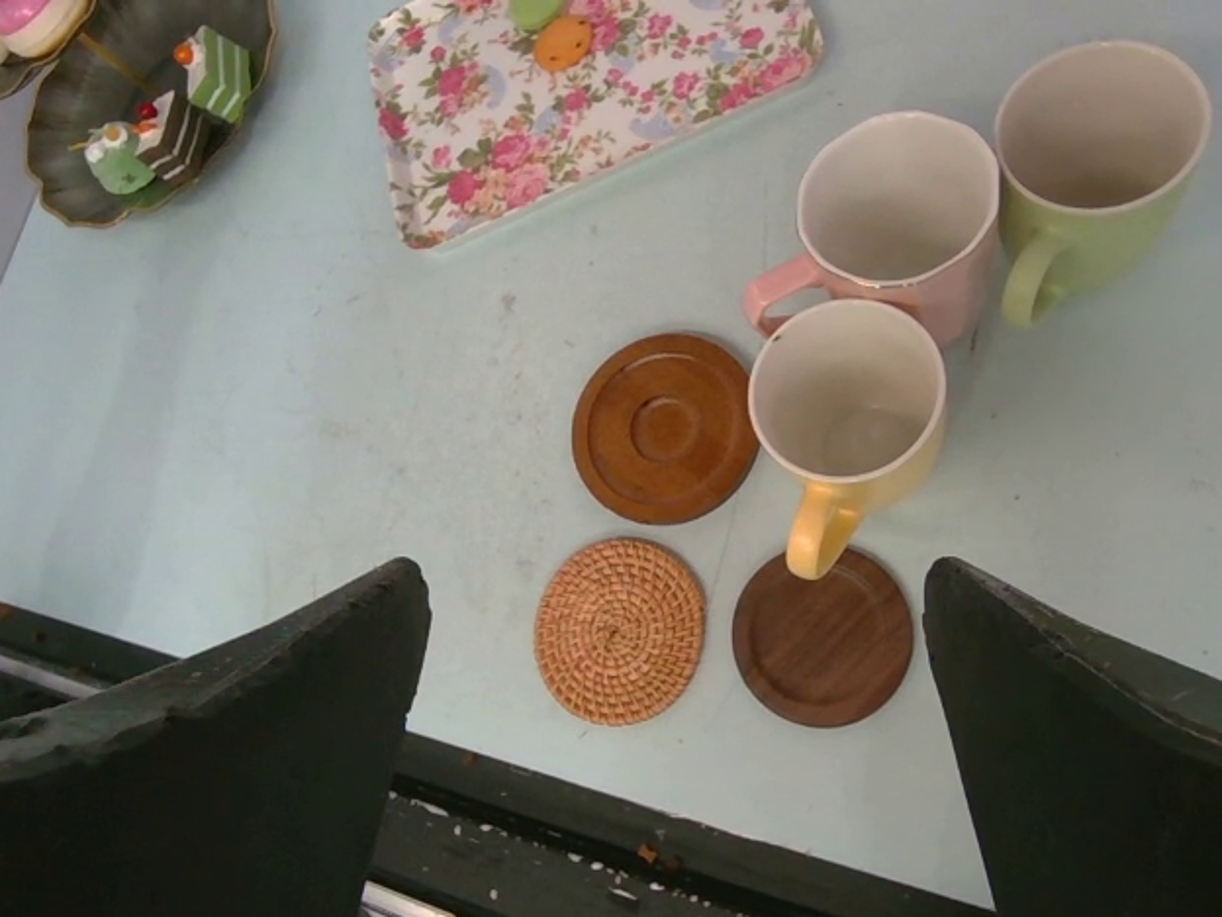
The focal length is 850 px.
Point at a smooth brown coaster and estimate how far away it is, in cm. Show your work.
Pixel: (664, 441)
Edges: (649, 337), (676, 521)
Span in the image = √((676 - 649)² + (521 - 337)²) = 186 px
True span ≈ 10.9 cm
Distance from the camera = focal length × true span / span in the image = 850 × 10.9 / 186 = 49.8 cm
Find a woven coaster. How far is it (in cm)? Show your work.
Pixel: (623, 612)
Edges: (619, 539), (619, 723)
Span in the image = 723 - 539 = 184 px
True span ≈ 9.8 cm
Distance from the camera = focal length × true span / span in the image = 850 × 9.8 / 184 = 45.3 cm
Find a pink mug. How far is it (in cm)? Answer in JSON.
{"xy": [895, 210], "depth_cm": 39.2}
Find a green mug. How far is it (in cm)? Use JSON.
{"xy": [1103, 116], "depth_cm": 37.1}
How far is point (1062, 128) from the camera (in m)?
0.377
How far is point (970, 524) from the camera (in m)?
0.416
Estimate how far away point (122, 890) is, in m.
0.069
